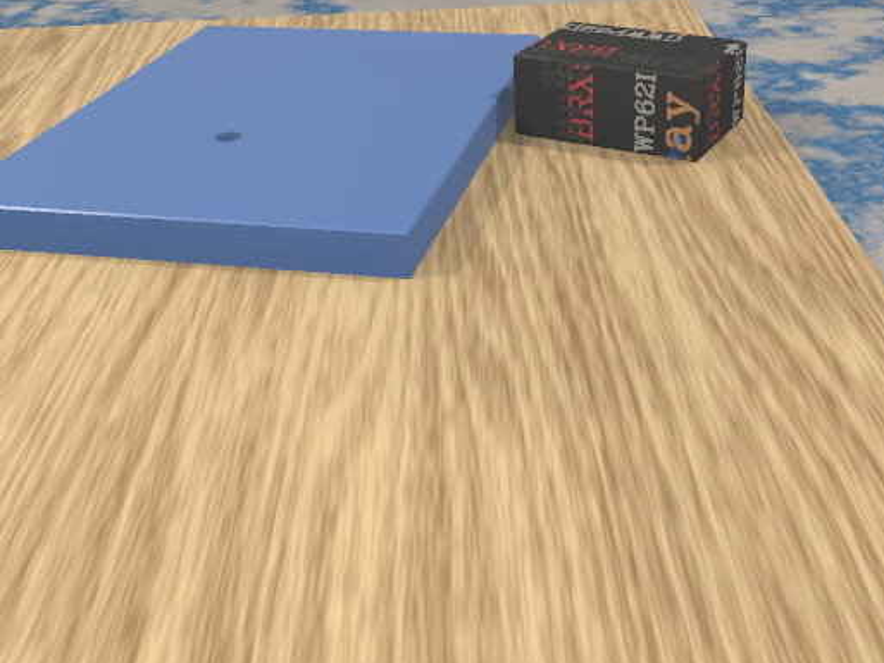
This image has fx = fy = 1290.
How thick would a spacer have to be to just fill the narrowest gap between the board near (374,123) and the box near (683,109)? 0.5 cm.
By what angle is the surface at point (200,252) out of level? 90°.
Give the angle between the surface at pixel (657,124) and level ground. 90°.
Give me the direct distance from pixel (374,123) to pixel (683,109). 8.5 cm.
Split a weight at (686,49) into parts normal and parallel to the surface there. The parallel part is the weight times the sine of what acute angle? 0°.
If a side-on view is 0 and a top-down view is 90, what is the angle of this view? 29°.
